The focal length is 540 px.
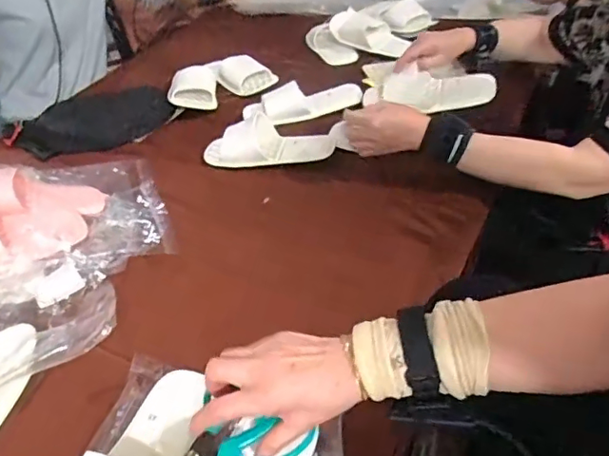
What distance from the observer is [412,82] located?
0.972 m

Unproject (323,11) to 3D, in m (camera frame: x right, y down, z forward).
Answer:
(0.051, -0.599, 1.483)

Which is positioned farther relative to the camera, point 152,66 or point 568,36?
point 152,66

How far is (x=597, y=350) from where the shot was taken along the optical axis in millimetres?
384

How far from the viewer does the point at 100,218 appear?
0.826 m

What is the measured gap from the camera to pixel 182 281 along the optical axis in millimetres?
694

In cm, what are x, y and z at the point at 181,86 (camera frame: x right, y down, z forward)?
(-25.6, -29.4, 111.3)

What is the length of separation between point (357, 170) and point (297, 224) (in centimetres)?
17.4

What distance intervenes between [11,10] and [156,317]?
0.968m

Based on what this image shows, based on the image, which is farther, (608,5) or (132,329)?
(608,5)

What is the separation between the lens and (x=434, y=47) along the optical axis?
976mm

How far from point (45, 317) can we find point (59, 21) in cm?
96.6

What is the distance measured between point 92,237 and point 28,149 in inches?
14.49

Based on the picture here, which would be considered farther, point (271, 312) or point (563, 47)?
point (563, 47)

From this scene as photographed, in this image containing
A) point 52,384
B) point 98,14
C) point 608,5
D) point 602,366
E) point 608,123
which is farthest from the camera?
point 98,14

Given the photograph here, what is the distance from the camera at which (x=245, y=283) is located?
0.685 meters

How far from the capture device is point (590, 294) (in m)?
0.398

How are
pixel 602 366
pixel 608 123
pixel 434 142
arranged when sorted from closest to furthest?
pixel 602 366, pixel 608 123, pixel 434 142

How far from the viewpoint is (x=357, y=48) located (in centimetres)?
125.0

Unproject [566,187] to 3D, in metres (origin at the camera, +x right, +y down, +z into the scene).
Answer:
(0.368, -0.057, 0.753)

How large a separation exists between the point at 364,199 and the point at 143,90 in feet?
1.675

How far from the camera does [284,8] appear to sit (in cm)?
157.9

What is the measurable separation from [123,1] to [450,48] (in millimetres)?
1324
